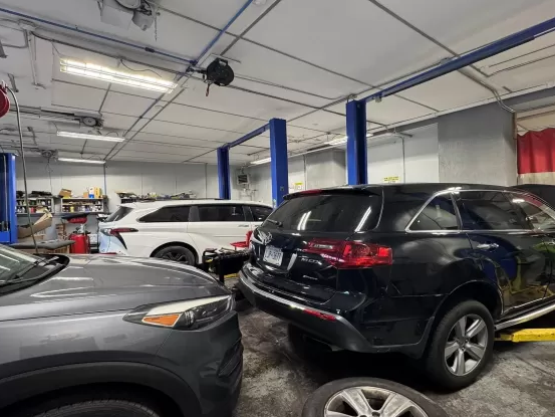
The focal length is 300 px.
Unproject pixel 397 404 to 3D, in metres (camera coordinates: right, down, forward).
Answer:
(0.68, 1.10, 1.65)

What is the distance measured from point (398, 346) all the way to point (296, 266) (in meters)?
0.82

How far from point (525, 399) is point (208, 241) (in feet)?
15.1

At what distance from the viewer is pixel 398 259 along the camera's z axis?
185 centimetres

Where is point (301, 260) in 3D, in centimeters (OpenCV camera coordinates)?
(17, 37, 209)

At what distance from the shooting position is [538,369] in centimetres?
238

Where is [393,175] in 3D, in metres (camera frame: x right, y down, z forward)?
(3.97, -1.12, 10.05)

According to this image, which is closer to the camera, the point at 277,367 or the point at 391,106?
the point at 277,367

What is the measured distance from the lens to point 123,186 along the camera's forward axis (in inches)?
537

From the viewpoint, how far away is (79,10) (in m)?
3.24

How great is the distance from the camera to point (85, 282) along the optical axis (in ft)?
4.88

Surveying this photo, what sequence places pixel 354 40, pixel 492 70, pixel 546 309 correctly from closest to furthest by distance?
1. pixel 546 309
2. pixel 354 40
3. pixel 492 70

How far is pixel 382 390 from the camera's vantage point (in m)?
1.75

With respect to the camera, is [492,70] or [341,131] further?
[341,131]

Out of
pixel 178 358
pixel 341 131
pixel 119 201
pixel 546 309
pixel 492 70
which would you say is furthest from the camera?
pixel 119 201

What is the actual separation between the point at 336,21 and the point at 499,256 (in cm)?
304

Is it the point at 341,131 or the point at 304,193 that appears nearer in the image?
the point at 304,193

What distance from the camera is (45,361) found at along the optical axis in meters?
1.11

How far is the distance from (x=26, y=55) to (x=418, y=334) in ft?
18.6

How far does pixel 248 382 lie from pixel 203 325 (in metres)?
1.13

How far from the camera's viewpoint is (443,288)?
1.96m

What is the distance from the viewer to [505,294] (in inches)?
92.2

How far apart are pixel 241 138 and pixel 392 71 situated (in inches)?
211
